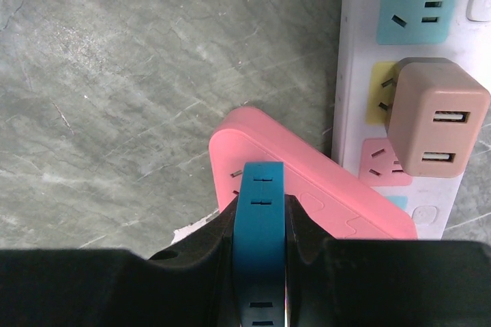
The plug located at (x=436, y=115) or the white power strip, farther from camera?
The more distant is the white power strip.
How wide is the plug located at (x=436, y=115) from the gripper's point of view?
About 40 mm.
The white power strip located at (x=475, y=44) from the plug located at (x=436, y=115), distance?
Around 58 mm.
